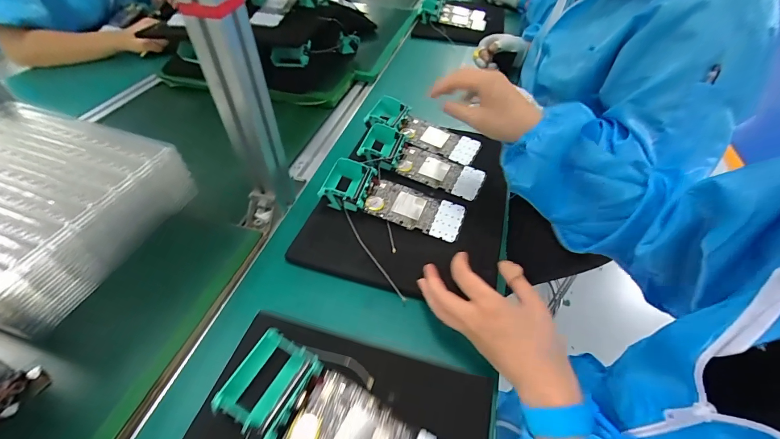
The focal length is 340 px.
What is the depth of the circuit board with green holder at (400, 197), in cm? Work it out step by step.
Edges: (325, 179), (462, 225)
Actual size ≈ 19.3 cm
Apparent size = √((462 − 325)² + (225 − 179)²) = 145 px
Distance = focal length × actual size / apparent size = 340 × 19.3 / 145 = 45.3 cm
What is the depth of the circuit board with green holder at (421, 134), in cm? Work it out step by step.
Edges: (371, 109), (477, 152)
Actual size ≈ 19.2 cm
Apparent size = √((477 − 371)² + (152 − 109)²) = 114 px
Distance = focal length × actual size / apparent size = 340 × 19.2 / 114 = 57.3 cm
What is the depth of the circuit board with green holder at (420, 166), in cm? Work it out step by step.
Edges: (363, 138), (480, 188)
Actual size ≈ 19.1 cm
Apparent size = √((480 − 363)² + (188 − 138)²) = 127 px
Distance = focal length × actual size / apparent size = 340 × 19.1 / 127 = 51.1 cm
